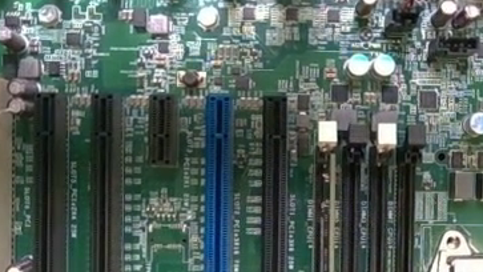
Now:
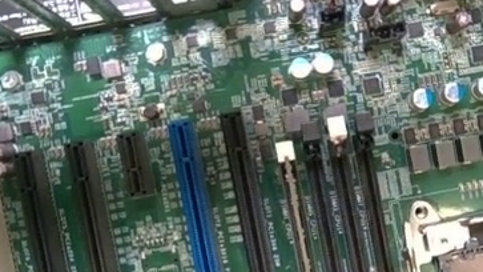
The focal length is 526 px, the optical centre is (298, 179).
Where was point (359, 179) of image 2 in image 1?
[395, 194]
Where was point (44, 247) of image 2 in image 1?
[48, 198]
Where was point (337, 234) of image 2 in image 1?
[360, 247]
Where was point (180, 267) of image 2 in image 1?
[187, 249]
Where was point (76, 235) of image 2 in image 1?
[84, 192]
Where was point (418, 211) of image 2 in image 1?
[450, 240]
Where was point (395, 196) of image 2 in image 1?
[429, 220]
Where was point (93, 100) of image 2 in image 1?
[132, 54]
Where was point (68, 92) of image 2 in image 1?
[107, 40]
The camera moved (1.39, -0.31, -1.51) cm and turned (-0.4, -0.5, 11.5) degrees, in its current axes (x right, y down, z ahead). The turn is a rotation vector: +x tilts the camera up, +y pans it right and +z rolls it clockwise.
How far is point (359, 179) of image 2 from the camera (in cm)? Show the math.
Same point in image 1: (395, 194)
Lens distortion: small
Without the rotation = (395, 194) rotated by (0.4, 0.5, -11.5) degrees = (400, 170)
Parallax in x = 400 - 359 = 41 px
Pixels from centre = 400 - 298 = 102 px
Depth = (focal length · move right - pixels from centre · move ahead) / parallax = (526 · 1.39 - 102 · (-1.51)) / 41 = (731.14 - (-154.02)) / 41 = 885.16 / 41 = 21.6 cm
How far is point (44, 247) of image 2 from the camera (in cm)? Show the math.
Same point in image 1: (48, 198)
Lens distortion: small
Without the rotation = (48, 198) rotated by (0.4, 0.5, -11.5) degrees = (62, 243)
Parallax in x = 62 - 44 = 18 px
Pixels from centre = 62 - 298 = -236 px
Depth = (focal length · move right - pixels from centre · move ahead) / parallax = (526 · 1.39 - (-236) · (-1.51)) / 18 = (731.14 - 356.36) / 18 = 374.78 / 18 = 20.8 cm
